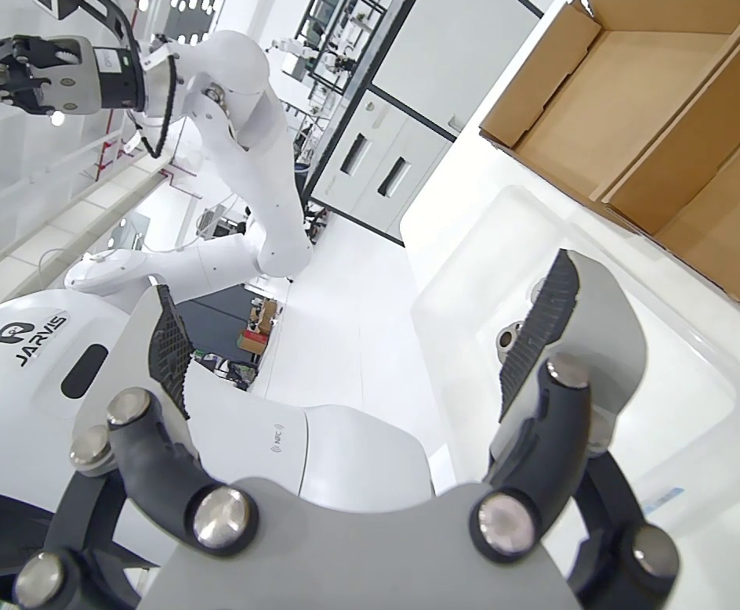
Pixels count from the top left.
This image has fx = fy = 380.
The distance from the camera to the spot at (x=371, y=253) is 340.7 centimeters.
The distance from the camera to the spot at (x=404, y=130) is 95.3 centimeters.
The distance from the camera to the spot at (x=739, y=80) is 25.0 centimeters.
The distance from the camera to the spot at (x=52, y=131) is 478.6 centimeters.
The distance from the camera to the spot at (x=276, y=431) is 48.1 centimeters.
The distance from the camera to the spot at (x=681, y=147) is 27.9 centimeters.
